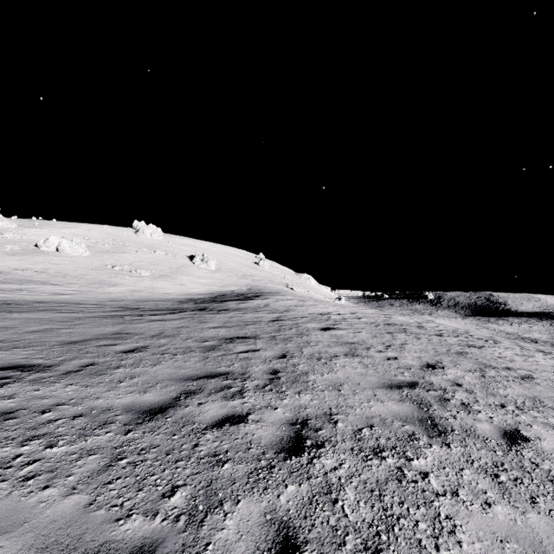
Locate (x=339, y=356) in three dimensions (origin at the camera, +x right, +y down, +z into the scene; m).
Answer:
(1.79, 2.25, 7.88)

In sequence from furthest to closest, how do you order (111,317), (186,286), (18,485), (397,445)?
(186,286) → (111,317) → (397,445) → (18,485)

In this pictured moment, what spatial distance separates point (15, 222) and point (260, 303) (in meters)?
66.4

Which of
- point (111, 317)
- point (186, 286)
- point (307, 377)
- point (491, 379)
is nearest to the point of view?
point (307, 377)

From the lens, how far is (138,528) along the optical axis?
7.09 feet

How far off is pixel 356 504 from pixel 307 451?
0.84 m

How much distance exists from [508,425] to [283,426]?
3.64 m

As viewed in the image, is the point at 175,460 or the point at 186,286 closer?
the point at 175,460

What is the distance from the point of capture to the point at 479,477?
9.90 feet

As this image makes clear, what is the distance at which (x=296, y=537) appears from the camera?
2.15m

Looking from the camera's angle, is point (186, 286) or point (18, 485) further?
point (186, 286)

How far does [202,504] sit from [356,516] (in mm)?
1340

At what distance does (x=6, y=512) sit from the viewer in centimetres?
226

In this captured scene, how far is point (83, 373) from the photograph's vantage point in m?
5.58

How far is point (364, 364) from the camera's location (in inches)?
283

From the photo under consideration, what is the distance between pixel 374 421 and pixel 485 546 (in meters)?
1.94

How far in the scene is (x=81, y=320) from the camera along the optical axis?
1239 cm

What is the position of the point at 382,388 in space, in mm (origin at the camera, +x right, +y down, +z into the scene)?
(2108, 2229, 5551)

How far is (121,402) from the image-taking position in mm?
4359

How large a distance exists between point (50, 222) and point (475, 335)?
82553 mm

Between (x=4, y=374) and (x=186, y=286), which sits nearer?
(x=4, y=374)

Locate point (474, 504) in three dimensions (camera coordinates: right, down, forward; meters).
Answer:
(1.86, 2.14, 2.61)

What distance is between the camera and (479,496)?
2719mm
